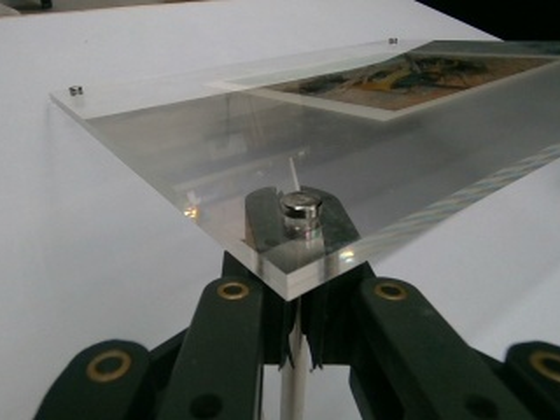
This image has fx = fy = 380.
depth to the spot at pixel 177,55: 31.2 centimetres
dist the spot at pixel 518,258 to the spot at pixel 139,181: 20.7 centimetres
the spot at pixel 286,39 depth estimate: 37.3 centimetres
